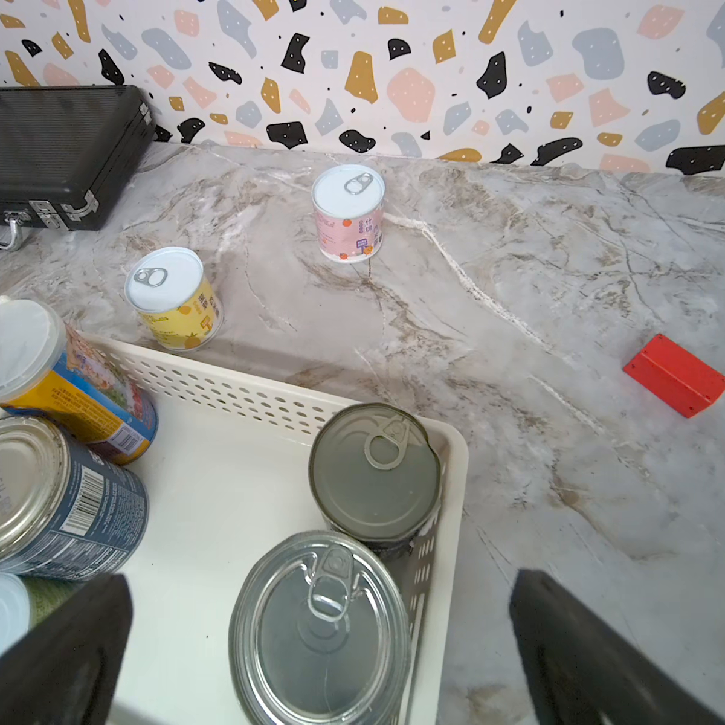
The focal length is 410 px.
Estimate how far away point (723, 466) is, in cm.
31.3
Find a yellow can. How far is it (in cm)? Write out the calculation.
Position in the image: (178, 301)
Opposite edges: (143, 322), (205, 277)
Size in the image = sqrt((205 - 143)^2 + (322 - 277)^2) = 77 px
Real size ≈ 6.8 cm
Depth = focal length * real size / size in the image = 410 * 6.8 / 77 = 36.2 cm
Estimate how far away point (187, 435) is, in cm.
36.6
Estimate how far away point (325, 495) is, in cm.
22.6
